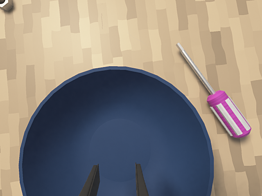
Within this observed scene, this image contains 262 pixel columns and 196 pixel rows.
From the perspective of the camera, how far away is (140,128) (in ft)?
0.576

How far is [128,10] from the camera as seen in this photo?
19.3 cm

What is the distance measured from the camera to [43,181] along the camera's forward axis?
147 millimetres

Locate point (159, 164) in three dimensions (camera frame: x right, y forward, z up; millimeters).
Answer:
(29, 170, -69)

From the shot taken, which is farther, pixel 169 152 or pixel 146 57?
pixel 146 57

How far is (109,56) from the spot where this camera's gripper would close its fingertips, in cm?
12.6

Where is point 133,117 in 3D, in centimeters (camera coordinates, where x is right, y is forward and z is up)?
(0.2, 17.6, -2.1)

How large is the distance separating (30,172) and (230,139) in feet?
0.646

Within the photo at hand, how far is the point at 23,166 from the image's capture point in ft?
0.446

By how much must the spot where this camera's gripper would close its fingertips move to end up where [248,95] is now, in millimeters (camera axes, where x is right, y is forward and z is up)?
(137, 65, 54)

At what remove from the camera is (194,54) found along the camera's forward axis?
7.25 inches

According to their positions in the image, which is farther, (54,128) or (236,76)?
(236,76)

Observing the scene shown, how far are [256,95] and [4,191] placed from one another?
0.974 ft

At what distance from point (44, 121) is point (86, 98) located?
0.042 m

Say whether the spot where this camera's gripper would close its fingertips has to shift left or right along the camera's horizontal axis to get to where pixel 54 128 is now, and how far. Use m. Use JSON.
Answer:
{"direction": "left", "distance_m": 0.065}

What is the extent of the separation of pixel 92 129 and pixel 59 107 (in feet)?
0.144

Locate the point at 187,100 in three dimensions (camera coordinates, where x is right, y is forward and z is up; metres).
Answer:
(0.046, 0.133, -0.002)

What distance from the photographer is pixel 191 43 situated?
0.609ft

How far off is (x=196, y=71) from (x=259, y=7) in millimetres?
110

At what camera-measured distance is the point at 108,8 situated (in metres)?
0.194

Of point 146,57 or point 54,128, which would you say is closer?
point 54,128

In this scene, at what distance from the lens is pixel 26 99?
189 mm

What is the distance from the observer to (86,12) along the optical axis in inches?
7.69

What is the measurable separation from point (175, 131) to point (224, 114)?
5.1cm
